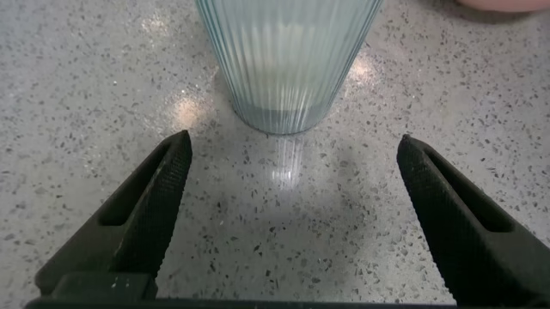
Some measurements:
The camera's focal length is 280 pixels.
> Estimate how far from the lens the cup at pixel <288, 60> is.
around 110 millimeters
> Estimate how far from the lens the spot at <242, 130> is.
around 182 millimeters
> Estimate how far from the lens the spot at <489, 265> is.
around 69 millimeters
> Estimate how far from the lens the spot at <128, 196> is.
around 83 millimeters
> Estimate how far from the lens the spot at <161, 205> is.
around 91 millimeters
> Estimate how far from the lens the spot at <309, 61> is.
around 111 millimeters
